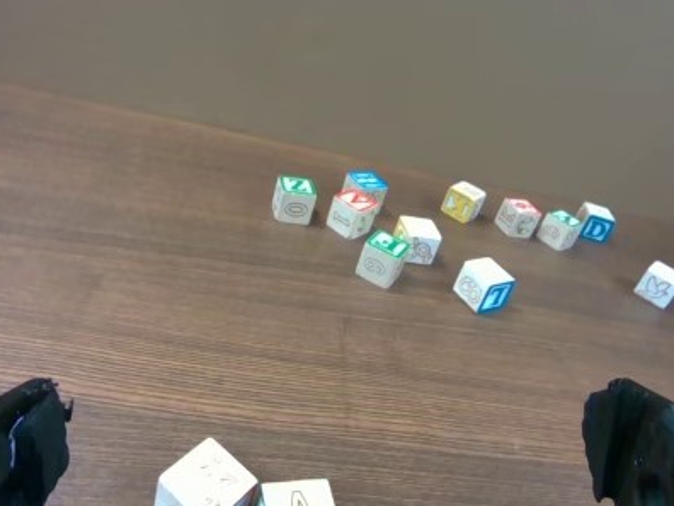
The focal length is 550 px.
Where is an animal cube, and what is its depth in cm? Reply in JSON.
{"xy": [205, 486], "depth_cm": 22.4}
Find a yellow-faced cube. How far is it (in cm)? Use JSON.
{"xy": [462, 203], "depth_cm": 54.9}
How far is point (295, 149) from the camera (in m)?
0.600
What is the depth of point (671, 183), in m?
0.673
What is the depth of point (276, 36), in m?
0.557
